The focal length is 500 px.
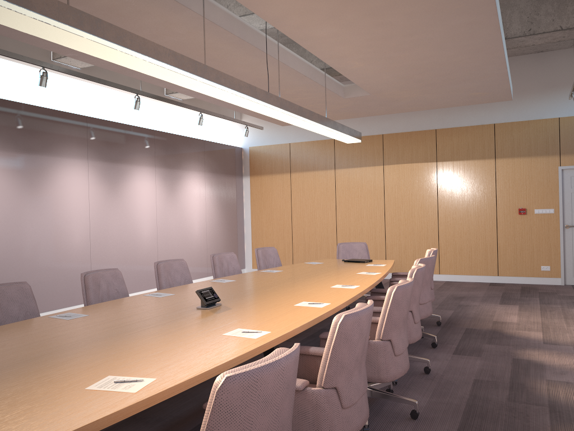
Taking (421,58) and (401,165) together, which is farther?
(401,165)

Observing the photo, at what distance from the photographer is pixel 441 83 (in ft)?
21.6

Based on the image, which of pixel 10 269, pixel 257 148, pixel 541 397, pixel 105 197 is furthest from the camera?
pixel 257 148

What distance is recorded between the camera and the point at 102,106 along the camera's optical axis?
8511 mm

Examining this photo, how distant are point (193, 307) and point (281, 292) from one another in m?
0.91

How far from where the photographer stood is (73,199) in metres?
7.53

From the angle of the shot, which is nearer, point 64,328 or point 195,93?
point 64,328

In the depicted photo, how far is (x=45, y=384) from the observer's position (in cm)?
209

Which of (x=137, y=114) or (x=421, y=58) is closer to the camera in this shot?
(x=421, y=58)

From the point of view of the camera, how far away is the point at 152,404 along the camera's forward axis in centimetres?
192

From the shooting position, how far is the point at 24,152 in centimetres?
681

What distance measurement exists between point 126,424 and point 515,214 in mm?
8133

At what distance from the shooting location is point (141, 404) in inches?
73.7

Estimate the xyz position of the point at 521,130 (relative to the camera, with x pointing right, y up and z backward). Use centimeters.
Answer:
(437, 159, -929)

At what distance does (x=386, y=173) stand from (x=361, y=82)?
14.0 ft

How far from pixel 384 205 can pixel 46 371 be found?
8826 millimetres

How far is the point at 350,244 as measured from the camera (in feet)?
25.6

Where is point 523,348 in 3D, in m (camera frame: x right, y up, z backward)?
(2.42, -1.35, -5.07)

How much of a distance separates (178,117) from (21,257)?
465 centimetres

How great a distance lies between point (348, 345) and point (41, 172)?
6.10 meters

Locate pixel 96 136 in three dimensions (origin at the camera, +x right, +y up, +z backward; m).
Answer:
(-3.04, 1.26, -7.95)

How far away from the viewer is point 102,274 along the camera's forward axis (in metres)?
4.64

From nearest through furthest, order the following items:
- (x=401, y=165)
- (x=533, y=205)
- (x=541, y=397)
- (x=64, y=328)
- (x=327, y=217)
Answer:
1. (x=64, y=328)
2. (x=541, y=397)
3. (x=533, y=205)
4. (x=401, y=165)
5. (x=327, y=217)
